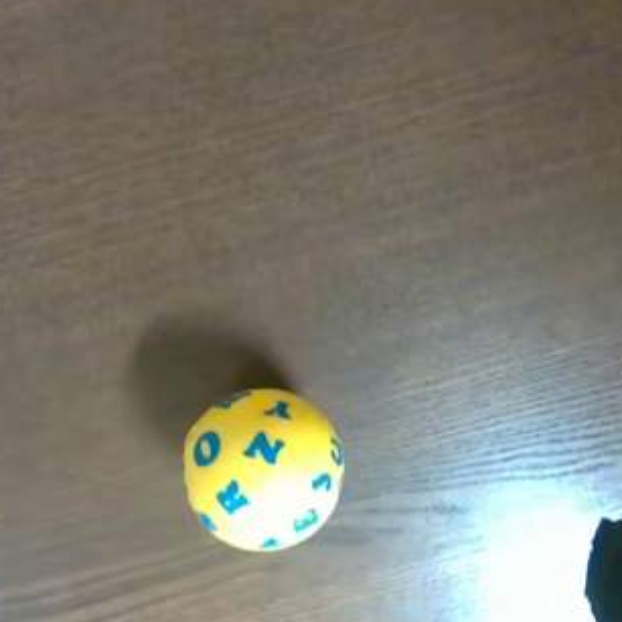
Question: depth of the ball
1) 36.2 cm
2) 24.6 cm
Answer: 2) 24.6 cm

Question: Does the ball fit in 10 cm of space side to side?
1) No
2) Yes
Answer: 2) Yes

